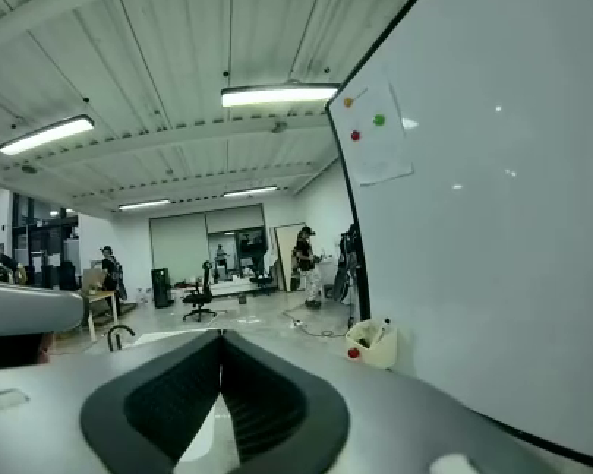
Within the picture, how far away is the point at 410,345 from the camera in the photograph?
591 millimetres

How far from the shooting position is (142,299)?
3.884 meters

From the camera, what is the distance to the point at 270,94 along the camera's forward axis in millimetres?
1757

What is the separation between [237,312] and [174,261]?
1697mm

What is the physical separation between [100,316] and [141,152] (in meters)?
3.426

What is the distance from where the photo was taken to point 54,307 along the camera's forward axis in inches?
3.04

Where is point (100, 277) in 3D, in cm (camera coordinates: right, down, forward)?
(-370.6, 86.8, 315.3)

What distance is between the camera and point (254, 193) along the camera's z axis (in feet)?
15.169

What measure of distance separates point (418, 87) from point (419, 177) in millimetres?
206

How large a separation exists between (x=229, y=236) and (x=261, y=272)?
3.625ft

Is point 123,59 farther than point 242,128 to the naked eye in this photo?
No

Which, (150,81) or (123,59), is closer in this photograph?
(123,59)

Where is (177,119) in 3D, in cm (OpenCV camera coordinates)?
(-134.2, -142.7, 215.3)

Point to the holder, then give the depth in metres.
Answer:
[368,338], 0.666 metres

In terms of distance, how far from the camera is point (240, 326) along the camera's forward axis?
3411mm

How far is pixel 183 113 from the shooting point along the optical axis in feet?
6.854

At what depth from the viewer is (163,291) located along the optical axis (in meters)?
4.110

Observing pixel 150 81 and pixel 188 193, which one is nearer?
pixel 150 81
